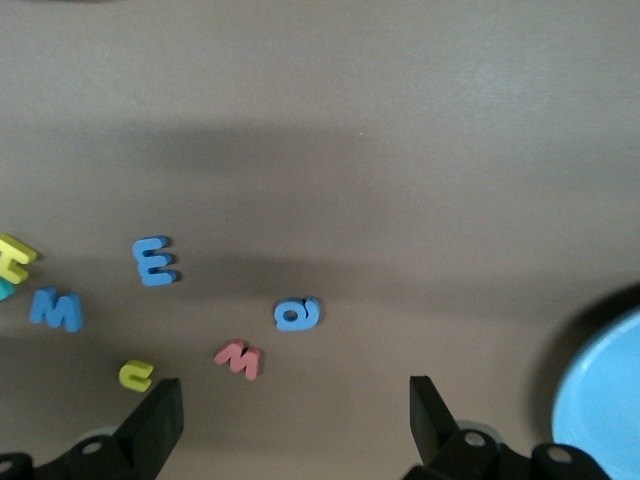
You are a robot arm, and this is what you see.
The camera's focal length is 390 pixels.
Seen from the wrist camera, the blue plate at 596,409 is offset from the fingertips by 220 mm to the right.
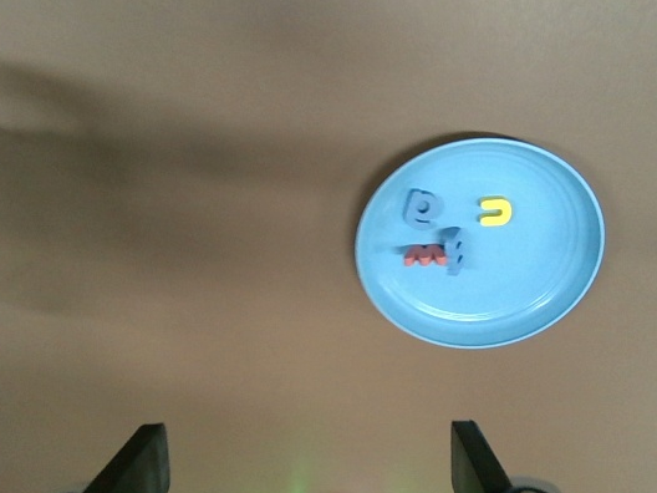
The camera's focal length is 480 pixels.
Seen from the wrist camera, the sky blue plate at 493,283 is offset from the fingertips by 148 mm to the right.
